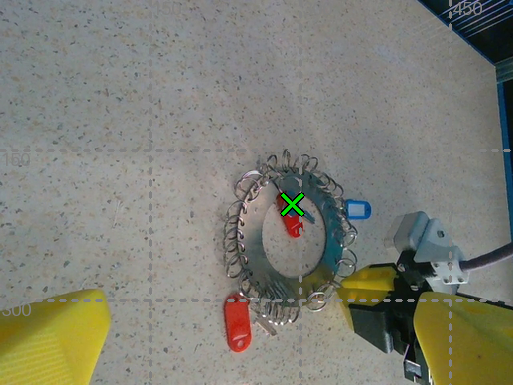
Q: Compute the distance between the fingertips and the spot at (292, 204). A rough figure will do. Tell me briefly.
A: 22 cm away.
